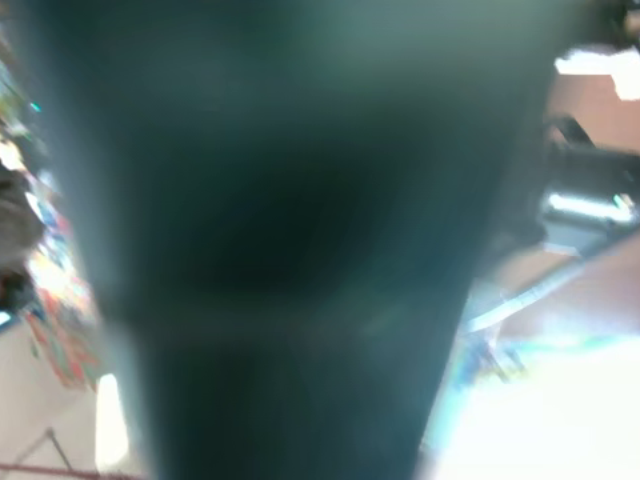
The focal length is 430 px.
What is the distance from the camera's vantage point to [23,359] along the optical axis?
304.1cm

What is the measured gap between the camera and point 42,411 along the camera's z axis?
9.605 ft

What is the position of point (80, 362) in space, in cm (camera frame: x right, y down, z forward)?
(-188.0, 95.8, 323.8)

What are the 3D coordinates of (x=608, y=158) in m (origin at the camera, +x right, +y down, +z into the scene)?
(0.180, -0.051, 0.282)

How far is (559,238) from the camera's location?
30.3 cm

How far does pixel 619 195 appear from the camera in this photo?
278mm

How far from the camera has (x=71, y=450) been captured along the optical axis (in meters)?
2.88

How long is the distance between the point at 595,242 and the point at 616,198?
32mm

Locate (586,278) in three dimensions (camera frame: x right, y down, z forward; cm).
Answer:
(44.9, 6.5, 76.4)

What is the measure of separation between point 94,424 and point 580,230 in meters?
3.57

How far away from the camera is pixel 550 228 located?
0.30 meters

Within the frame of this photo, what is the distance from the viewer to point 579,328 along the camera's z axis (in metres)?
0.83

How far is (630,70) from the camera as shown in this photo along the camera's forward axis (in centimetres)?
31.3

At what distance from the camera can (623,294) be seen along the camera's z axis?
760 mm
